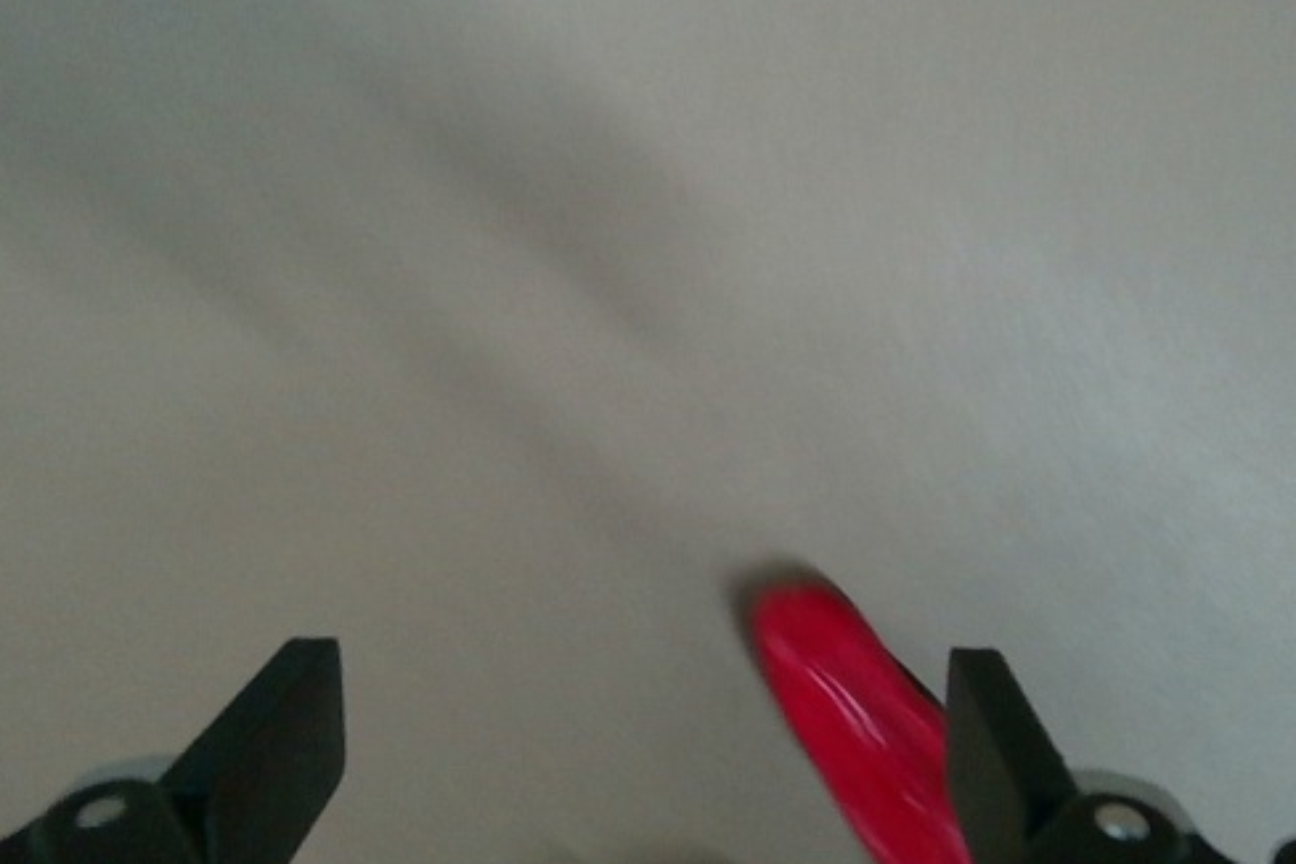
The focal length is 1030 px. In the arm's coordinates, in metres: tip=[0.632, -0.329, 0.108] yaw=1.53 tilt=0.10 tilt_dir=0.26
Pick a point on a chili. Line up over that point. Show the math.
Chili: pixel (860, 735)
Where the gripper would land: (659, 475)
Error right in the picture ~ 0.050 m
Error up in the picture ~ -0.061 m
Picture right, in the arm's axes = (cos(yaw), sin(yaw)) = (cos(1.53), sin(1.53)) = (0.041, 0.999)
Picture up, in the arm's axes = (-sin(yaw), cos(yaw)) = (-0.999, 0.041)
Move = error right * picture right + error up * picture up = 0.050 * (0.041, 0.999) + (-0.061) * (-0.999, 0.041) = (0.063, 0.047) m
Target = tip + move = (0.632, -0.329) + (0.063, 0.047) = (0.695, -0.282) m
Length of the move = sqrt(0.063**2 + 0.047**2) = 0.079 m
Lined up before moving (within 0.02 m)? 0.079 >= 0.02, so no
